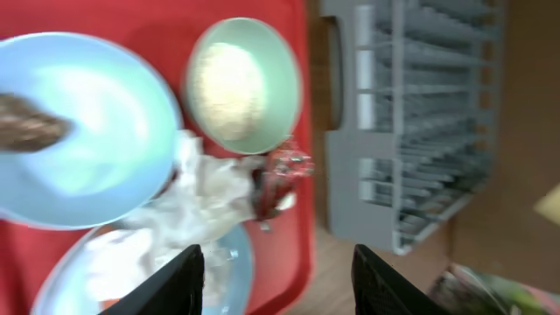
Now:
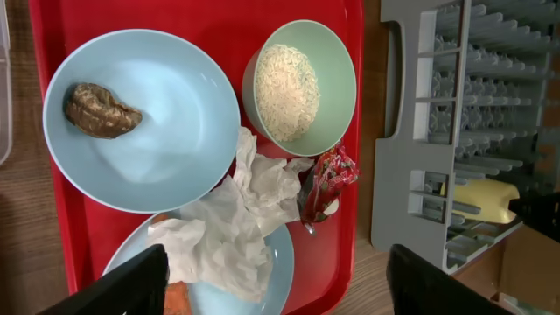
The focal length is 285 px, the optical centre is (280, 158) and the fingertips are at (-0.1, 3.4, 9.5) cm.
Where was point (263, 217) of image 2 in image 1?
[214, 219]
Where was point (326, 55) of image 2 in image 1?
[267, 52]
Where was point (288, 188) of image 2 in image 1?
[239, 187]
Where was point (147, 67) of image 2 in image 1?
[69, 73]
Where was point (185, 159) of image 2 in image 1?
[125, 167]
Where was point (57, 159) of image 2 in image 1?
out of view
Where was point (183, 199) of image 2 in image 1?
[124, 209]
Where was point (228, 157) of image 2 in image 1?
[168, 162]
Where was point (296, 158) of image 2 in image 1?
[245, 157]
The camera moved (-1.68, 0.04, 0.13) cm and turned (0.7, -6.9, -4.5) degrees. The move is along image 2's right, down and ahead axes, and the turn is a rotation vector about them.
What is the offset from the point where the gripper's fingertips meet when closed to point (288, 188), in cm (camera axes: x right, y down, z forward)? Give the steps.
Match in image 1: (239, 187)
Lens distortion: small
With the camera's turn undone = (239, 187) rotated by (-0.7, 6.9, 4.5) degrees = (271, 188)
Shift in x = 271 − 288 = -17 px
Pixels from centre = 271 − 280 = -9 px
Depth = (focal length × move right − pixels from centre × move ahead) / shift = (285 × (-1.68) − (-9) × 0.13) / (-17) = (-478.8 − (-1.17)) / (-17) = -477.63 / (-17) = 28.1 cm
Right of the camera = (x − centre x) × depth / focal length = (288 − 280) × 28.1 / 285 = 0.8 cm
Down from the camera = (y − centre y) × depth / focal length = (188 − 158) × 28.1 / 285 = 3.0 cm
Offset = (right, down, depth) − fingertips = (0.8, 3.0, 28.1) − (-0.1, 3.4, 9.5) = (0.9, -0.4, 18.6) cm
Would the fingertips close on that exact spot? no
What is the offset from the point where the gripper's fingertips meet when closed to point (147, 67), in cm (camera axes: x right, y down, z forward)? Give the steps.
Match in image 1: (69, 73)
Lens distortion: small
With the camera's turn undone = (69, 73) rotated by (-0.7, 6.9, 4.5) degrees = (125, 69)
Shift in x = 125 − 147 = -22 px
Pixels from centre = 125 − 280 = -155 px
Depth = (focal length × move right − pixels from centre × move ahead) / shift = (285 × (-1.68) − (-155) × 0.13) / (-22) = (-478.8 − (-20.15)) / (-22) = -458.65 / (-22) = 20.8 cm
Right of the camera = (x − centre x) × depth / focal length = (147 − 280) × 20.8 / 285 = -9.7 cm
Down from the camera = (y − centre y) × depth / focal length = (67 − 158) × 20.8 / 285 = -6.6 cm
Offset = (right, down, depth) − fingertips = (-9.7, -6.6, 20.8) − (-0.1, 3.4, 9.5) = (-9.6, -10.0, 11.3) cm
Would the fingertips close on that exact spot? no
